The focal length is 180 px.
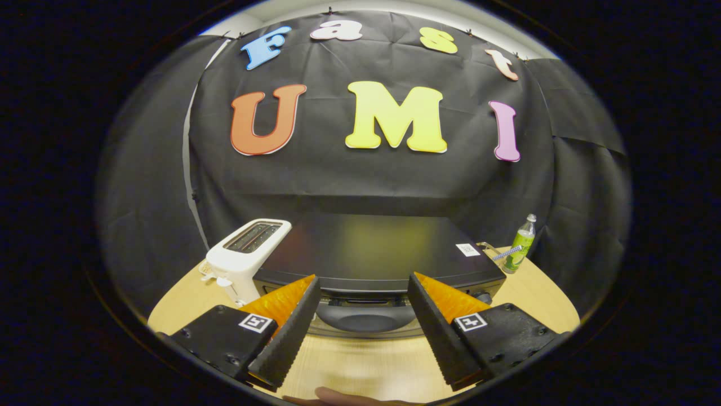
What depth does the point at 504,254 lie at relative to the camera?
1.111ft

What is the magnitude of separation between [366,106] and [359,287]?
58.4 centimetres

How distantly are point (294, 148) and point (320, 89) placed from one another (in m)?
0.26

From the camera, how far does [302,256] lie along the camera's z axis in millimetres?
218

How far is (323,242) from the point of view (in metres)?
0.26

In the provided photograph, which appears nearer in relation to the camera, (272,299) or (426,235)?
(272,299)

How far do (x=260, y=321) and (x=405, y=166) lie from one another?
1.839ft

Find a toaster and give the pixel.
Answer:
[245,254]

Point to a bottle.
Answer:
[522, 240]

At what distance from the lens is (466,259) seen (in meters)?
0.21

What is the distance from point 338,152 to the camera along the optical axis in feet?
1.75

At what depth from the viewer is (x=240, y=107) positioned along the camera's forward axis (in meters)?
0.47

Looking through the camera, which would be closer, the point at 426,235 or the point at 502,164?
the point at 426,235

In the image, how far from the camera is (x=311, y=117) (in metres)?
0.51

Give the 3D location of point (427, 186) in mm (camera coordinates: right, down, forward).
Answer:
(200, -88, 558)

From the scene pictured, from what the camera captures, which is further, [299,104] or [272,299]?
[299,104]

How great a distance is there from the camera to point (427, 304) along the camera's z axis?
95 mm

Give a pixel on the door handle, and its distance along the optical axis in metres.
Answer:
(365, 317), 0.160 metres

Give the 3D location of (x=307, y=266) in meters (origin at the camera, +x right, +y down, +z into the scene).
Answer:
(-0.067, 0.075, 0.199)

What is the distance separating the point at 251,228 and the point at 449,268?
1.250ft

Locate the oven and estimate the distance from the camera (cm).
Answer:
(377, 254), 23.3 cm
